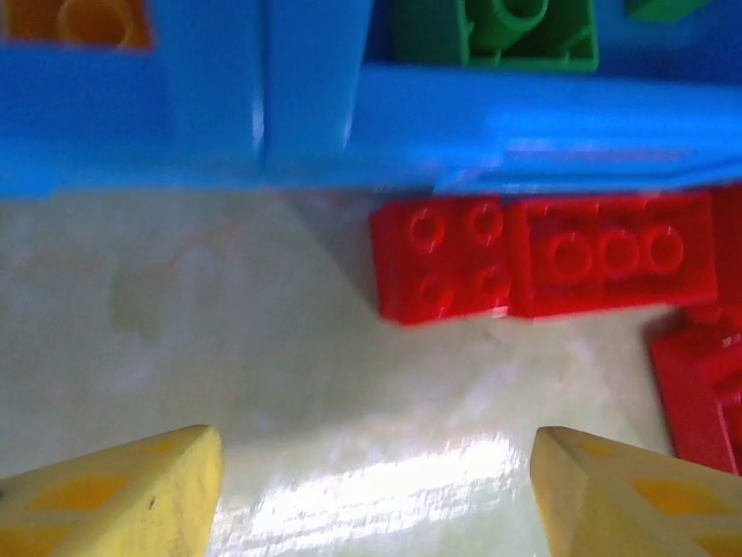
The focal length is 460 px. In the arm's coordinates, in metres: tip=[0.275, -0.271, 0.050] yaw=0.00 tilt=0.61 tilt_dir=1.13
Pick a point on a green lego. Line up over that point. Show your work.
Green lego: pixel (539, 35)
Going straight down, the gripper lands at: (341, 387)
Error right in the picture ≈ 0.034 m
Error up in the picture ≈ 0.084 m
Picture right, in the arm's axes = (cos(yaw), sin(yaw)) = (cos(0.00), sin(0.00)) = (1.000, 0.000)
Picture up, in the arm's axes = (-sin(yaw), cos(yaw)) = (0.000, 1.000)
Move = error right · picture right + error up · picture up = 0.034 · (1.000, 0.000) + 0.084 · (0.000, 1.000) = (0.034, 0.084) m
New position = tip + move = (0.275, -0.271) + (0.034, 0.084) = (0.309, -0.187) m
Length of the move = √(0.034² + 0.084²) = 0.091 m
Lined up already (within 0.02 m)? 0.091 ≥ 0.02, so no
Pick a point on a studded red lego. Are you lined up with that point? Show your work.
Studded red lego: pixel (438, 248)
Going straight down, the gripper lands at: (341, 387)
Error right in the picture ≈ 0.019 m
Error up in the picture ≈ 0.038 m
Picture right, in the arm's axes = (cos(yaw), sin(yaw)) = (cos(0.00), sin(0.00)) = (1.000, 0.000)
Picture up, in the arm's axes = (-sin(yaw), cos(yaw)) = (0.000, 1.000)
Move = error right · picture right + error up · picture up = 0.019 · (1.000, 0.000) + 0.038 · (0.000, 1.000) = (0.019, 0.038) m
New position = tip + move = (0.275, -0.271) + (0.019, 0.038) = (0.294, -0.233) m
Length of the move = √(0.019² + 0.038²) = 0.042 m
Lined up (within 0.02 m)? 0.042 ≥ 0.02, so no
